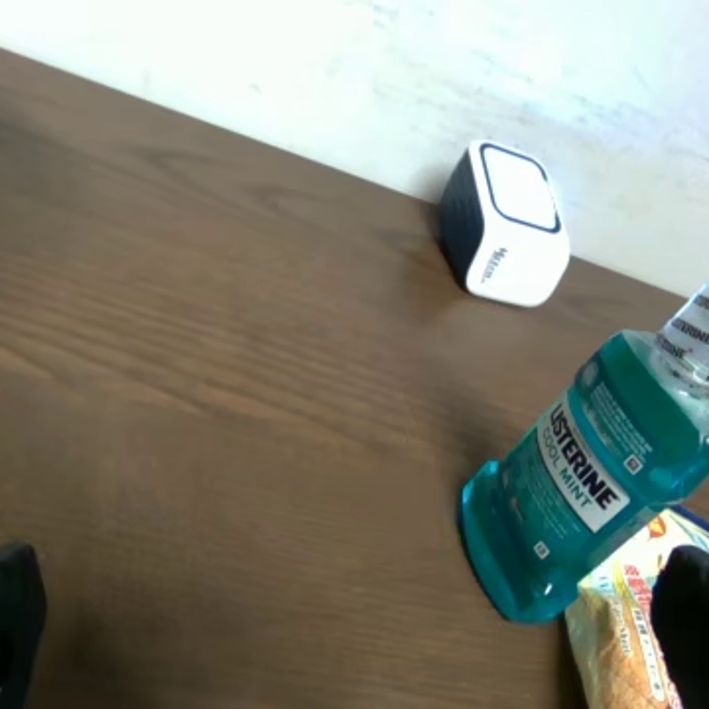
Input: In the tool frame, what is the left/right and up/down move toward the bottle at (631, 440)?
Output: To line the gripper up with the bottle at (631, 440) in its own frame, it should move 11 centimetres to the right and 6 centimetres down.
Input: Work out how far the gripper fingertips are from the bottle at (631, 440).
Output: The Euclidean distance from the gripper fingertips to the bottle at (631, 440) is 18 centimetres.
